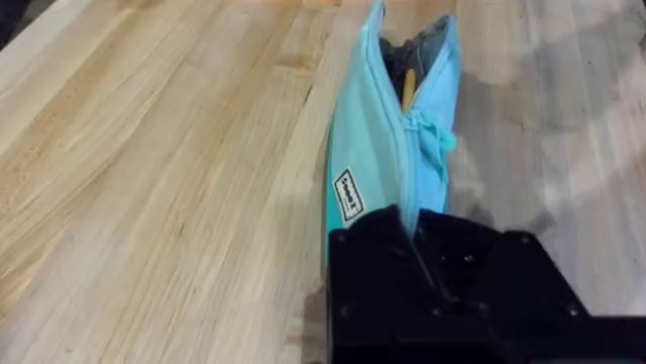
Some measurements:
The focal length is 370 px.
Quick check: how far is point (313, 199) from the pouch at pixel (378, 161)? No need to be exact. approximately 0.10 m
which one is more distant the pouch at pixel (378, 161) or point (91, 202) point (91, 202)
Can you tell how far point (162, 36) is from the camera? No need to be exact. approximately 0.40 m
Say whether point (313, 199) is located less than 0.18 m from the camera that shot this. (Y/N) N
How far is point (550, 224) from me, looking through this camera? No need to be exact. approximately 0.30 m
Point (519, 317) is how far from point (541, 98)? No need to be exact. approximately 0.35 m
